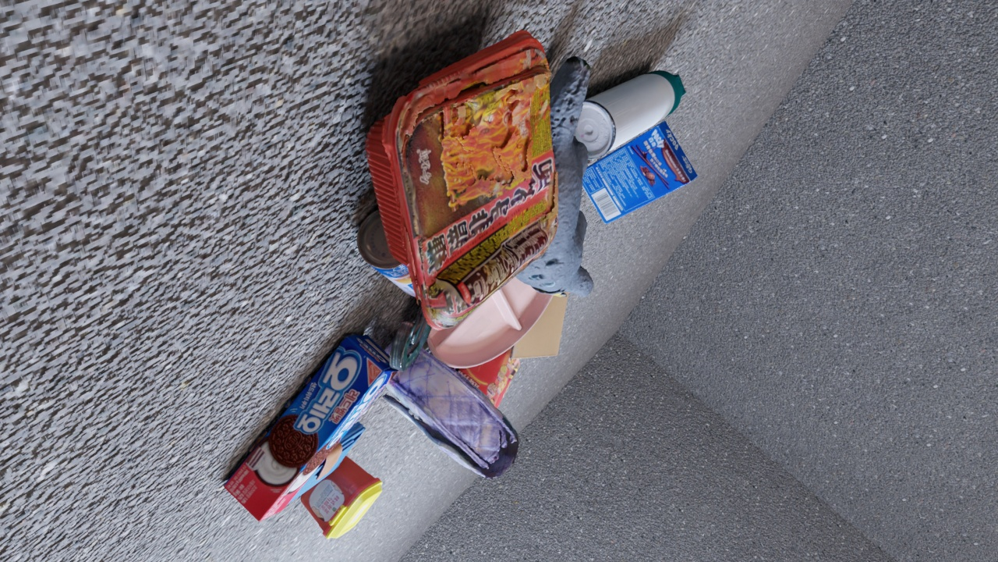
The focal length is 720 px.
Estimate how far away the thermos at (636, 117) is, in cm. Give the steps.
Opposite edges: (576, 139), (679, 77)
Actual span across the line of sight ≈ 14.8 cm
Span in the image = √((679 - 576)² + (139 - 77)²) = 120 px
Distance from the camera = focal length × actual span / span in the image = 720 × 14.8 / 120 = 88.8 cm
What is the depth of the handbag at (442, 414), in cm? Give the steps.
Opposite edges: (398, 371), (507, 469)
Actual span across the line of sight ≈ 16.5 cm
Span in the image = √((507 - 398)² + (469 - 371)²) = 147 px
Distance from the camera = focal length × actual span / span in the image = 720 × 16.5 / 147 = 80.8 cm
